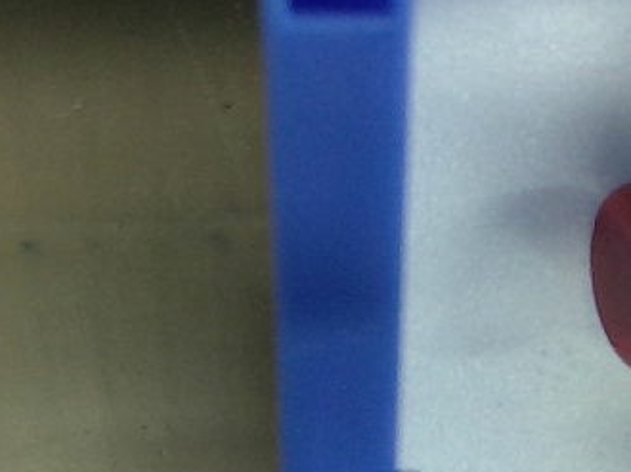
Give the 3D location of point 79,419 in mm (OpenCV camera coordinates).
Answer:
(-80, 62, 297)

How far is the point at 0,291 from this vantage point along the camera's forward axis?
0.904 feet

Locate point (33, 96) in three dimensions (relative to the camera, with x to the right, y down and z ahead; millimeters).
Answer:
(-81, -40, 252)

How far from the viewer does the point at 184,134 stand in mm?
259

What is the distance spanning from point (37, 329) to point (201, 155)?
8.0cm

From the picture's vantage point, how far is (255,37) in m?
0.249

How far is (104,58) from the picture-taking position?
249mm

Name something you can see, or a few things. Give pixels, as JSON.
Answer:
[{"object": "white foam liner", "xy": [519, 69]}]

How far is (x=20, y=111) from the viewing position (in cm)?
25.3

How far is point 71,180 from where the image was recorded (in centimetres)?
26.3

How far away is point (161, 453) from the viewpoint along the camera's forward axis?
305 mm

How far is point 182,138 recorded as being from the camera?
0.853ft

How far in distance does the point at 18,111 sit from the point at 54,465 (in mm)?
127

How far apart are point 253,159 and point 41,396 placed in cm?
11.0
